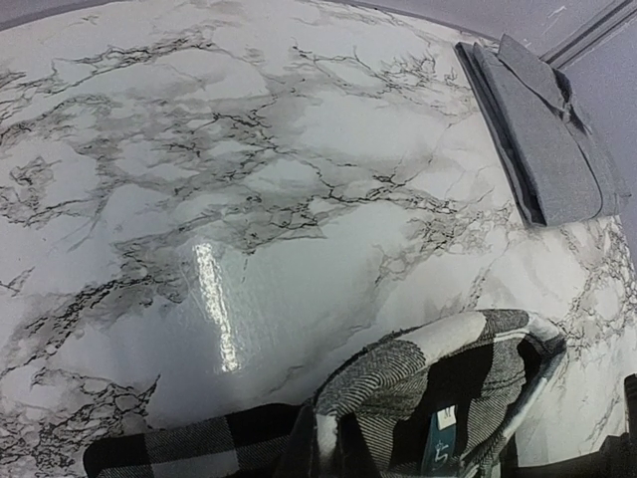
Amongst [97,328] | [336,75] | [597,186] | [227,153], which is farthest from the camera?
[597,186]

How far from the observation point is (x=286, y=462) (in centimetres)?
6.3

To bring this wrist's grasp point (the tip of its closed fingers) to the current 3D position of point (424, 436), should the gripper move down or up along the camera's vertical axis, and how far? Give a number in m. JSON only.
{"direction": "down", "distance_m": 0.022}

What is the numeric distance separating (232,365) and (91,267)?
90mm

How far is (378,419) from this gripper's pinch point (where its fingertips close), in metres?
0.023

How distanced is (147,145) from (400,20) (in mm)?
278

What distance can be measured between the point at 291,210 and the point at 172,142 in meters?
0.081

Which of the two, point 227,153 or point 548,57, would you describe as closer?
point 227,153

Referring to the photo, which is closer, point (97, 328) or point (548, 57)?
point (97, 328)

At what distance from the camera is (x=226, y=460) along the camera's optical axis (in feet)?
0.404

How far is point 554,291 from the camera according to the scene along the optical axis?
261mm

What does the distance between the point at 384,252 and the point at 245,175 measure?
9.6 centimetres

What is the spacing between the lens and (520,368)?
13.1 centimetres

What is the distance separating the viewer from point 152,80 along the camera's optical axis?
0.181 m

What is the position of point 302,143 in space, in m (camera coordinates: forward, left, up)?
(0.205, 0.014, 0.064)

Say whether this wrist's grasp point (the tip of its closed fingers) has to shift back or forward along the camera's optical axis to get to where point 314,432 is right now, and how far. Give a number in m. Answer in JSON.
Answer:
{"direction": "back", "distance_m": 0.017}

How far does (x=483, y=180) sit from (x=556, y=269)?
11.9 centimetres

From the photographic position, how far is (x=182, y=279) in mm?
160

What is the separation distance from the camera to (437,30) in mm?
308

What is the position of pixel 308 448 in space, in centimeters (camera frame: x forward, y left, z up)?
(6.8, 0.4, -4.7)

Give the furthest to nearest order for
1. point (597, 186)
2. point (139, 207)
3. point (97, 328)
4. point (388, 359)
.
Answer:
point (597, 186) → point (139, 207) → point (97, 328) → point (388, 359)

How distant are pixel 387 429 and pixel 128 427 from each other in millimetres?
124

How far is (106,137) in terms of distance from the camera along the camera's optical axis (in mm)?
162

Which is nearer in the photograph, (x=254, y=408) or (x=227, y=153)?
(x=254, y=408)

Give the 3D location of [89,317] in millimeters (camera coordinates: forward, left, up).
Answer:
(138, 118, -36)

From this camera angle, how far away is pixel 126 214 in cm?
15.7

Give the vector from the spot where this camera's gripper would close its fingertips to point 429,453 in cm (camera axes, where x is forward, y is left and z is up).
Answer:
(2.1, -4.1, -3.1)
